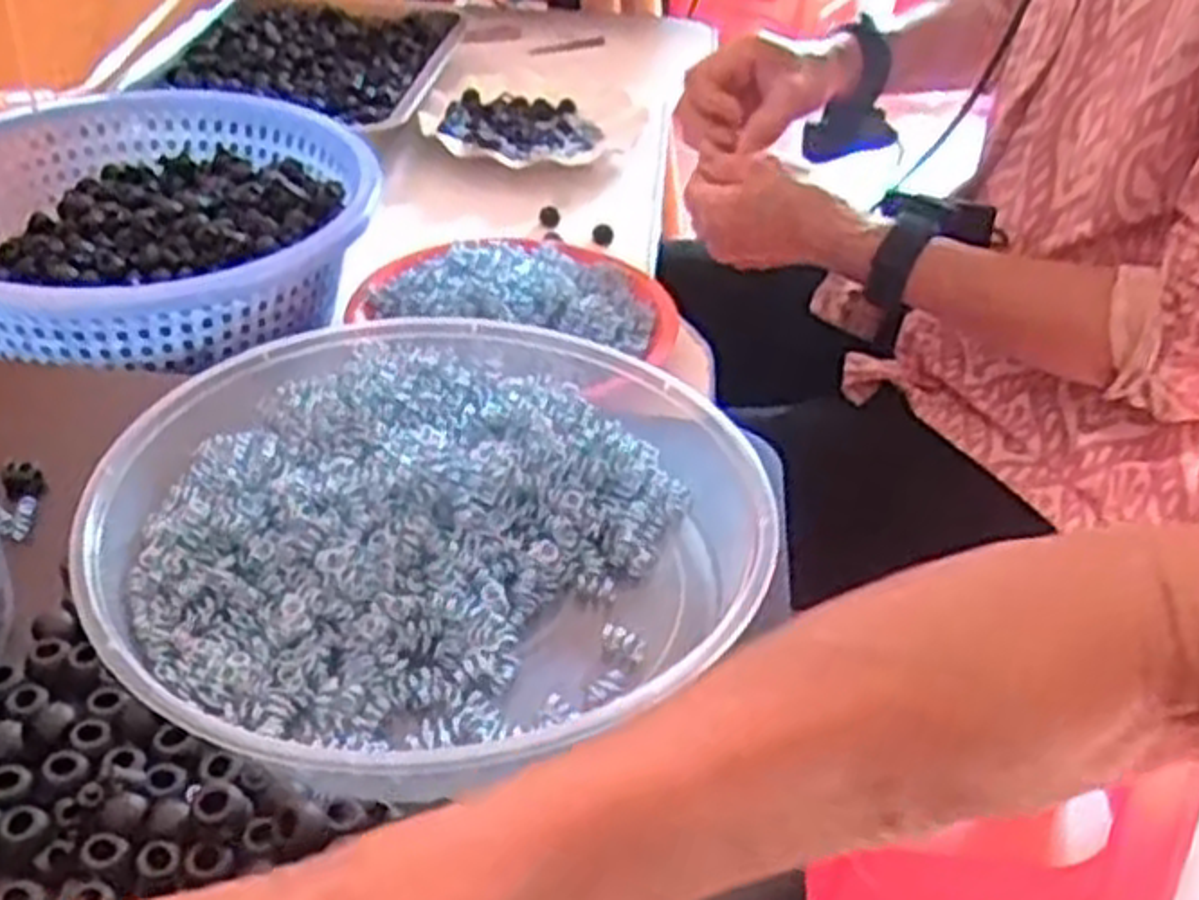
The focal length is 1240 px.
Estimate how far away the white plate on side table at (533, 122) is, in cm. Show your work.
Endpoints: (418, 116), (636, 138)
True size ≈ 17.9 cm
Apparent size = √((636 - 418)² + (138 - 116)²) = 219 px
Distance = focal length × true size / apparent size = 1240 × 17.9 / 219 = 101.4 cm
